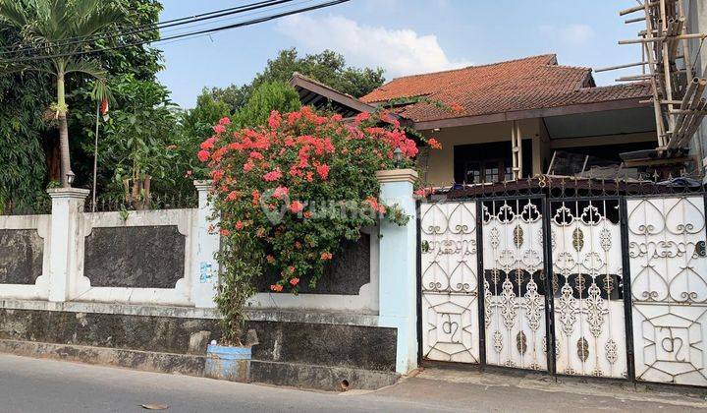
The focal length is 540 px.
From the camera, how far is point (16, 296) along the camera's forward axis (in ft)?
30.4

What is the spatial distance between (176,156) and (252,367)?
5516 mm

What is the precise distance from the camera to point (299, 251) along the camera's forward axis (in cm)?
650

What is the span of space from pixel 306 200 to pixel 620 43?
14.6 feet

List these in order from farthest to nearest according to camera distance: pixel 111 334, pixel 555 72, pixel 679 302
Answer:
1. pixel 555 72
2. pixel 111 334
3. pixel 679 302

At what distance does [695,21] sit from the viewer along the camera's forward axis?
278 inches

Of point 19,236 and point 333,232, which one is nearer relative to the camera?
point 333,232

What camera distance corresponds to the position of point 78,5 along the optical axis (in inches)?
411

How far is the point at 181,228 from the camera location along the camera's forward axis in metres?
7.97

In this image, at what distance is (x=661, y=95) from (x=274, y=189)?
5.77m

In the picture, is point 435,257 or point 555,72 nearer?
point 435,257

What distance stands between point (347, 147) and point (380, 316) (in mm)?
2093

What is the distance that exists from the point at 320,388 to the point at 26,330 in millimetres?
5488

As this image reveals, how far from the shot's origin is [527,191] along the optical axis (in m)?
7.16

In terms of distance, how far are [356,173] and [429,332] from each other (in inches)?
84.2

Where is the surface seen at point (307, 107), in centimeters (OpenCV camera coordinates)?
(-60, -130, 714)

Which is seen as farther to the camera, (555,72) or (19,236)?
(555,72)

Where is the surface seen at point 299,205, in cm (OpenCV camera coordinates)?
(-60, -2, 609)

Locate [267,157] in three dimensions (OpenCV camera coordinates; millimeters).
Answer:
(-1034, -585, 6500)

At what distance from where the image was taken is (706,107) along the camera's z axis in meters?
5.79

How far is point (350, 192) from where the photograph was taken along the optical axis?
6.41m

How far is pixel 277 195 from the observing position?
6133mm

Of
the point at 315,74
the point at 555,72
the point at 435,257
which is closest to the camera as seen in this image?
the point at 435,257
